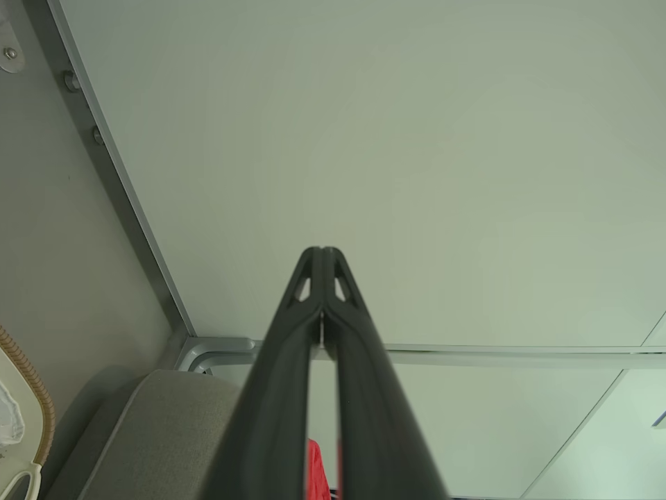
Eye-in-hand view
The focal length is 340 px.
The distance between the lens and the pale wall panel @ x=422, y=174 is 23in.
The camera sees point x=216, y=417 at a depth of 23in.
From the pale wall panel @ x=422, y=174 to point x=57, y=328 it is 27in.
distance from point x=391, y=48 to point x=332, y=86 is roughly 4in
When point x=332, y=86 and point x=525, y=387 are compared by camera distance, the farther is point x=525, y=387.
